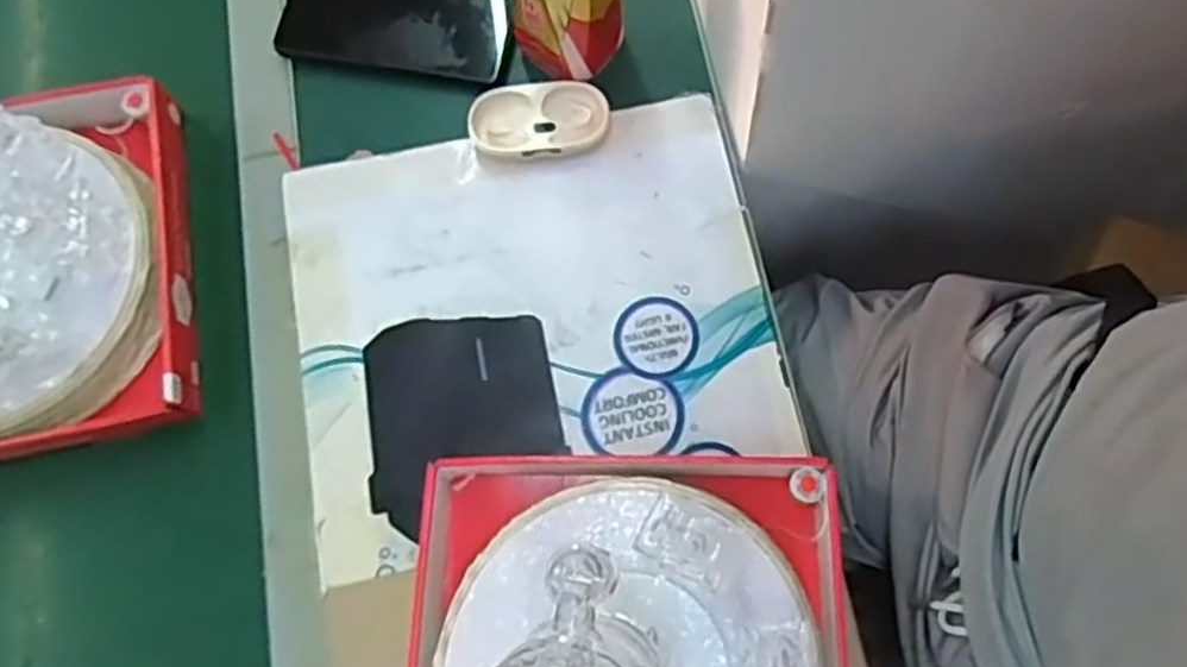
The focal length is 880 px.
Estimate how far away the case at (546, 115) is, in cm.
62.0
